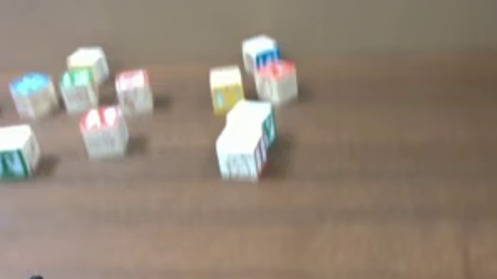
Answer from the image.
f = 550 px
<question>Work out how far the cream cube @ x=106, y=134 is from the camera's viewpoint. Use cm. Tell me briefly.</question>
<answer>From the viewpoint of this photo, the cream cube @ x=106, y=134 is 45.9 cm away.</answer>
<question>How far should the jaws open to grab the cream cube @ x=106, y=134? Use cm. Tell me briefly.</question>
<answer>A grasp on the cream cube @ x=106, y=134 requires a jaw opening of about 3.7 cm.</answer>
